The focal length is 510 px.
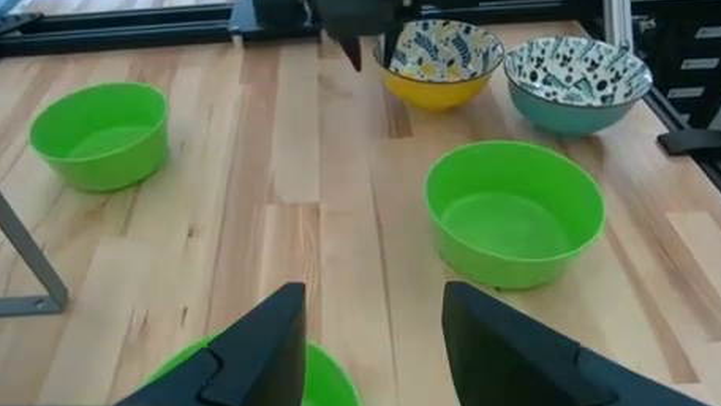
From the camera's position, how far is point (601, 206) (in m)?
0.345

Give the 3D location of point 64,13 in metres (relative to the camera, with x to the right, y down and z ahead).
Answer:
(-0.420, -0.269, 0.705)

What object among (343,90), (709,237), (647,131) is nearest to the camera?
(709,237)

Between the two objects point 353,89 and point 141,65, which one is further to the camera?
point 141,65

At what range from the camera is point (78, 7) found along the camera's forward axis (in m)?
0.721

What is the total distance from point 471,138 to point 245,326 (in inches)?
16.66

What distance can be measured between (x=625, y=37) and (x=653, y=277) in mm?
319

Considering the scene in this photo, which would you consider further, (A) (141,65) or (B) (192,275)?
(A) (141,65)

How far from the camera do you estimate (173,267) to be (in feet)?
1.215

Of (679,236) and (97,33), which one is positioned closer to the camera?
(679,236)

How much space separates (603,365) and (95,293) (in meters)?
0.364

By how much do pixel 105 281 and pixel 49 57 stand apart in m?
0.404

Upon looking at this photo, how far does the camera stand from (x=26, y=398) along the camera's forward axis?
0.296 meters

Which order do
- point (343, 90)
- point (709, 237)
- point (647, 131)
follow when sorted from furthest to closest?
1. point (343, 90)
2. point (647, 131)
3. point (709, 237)

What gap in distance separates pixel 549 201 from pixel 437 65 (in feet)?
0.693

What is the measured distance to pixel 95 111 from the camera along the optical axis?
18.83 inches

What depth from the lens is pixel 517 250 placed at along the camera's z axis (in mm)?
378

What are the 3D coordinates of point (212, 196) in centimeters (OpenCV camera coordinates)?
(-12.5, -0.5, 42.6)

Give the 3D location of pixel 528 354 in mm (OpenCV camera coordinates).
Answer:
(24, 22, 73)

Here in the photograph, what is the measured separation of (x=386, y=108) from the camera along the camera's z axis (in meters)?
0.517

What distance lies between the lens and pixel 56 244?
389 mm

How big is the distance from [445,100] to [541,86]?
0.344 feet

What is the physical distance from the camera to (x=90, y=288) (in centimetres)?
35.7
